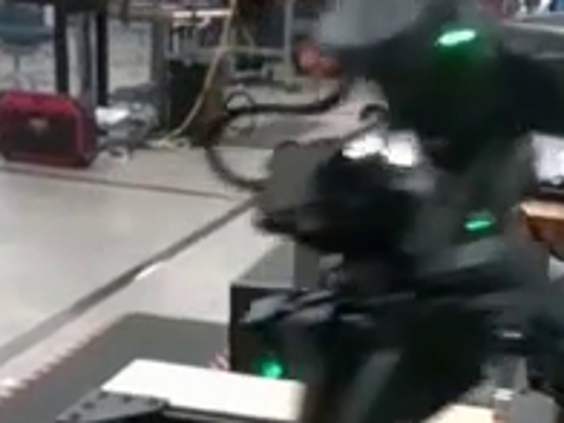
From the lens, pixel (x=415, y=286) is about 40 cm away.
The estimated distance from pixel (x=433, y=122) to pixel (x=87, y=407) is 42 cm.
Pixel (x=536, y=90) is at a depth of 45 cm.
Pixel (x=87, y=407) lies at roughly 75 cm from the camera.
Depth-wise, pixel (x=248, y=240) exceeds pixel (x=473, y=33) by 391 cm.
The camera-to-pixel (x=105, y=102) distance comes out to 613 cm.
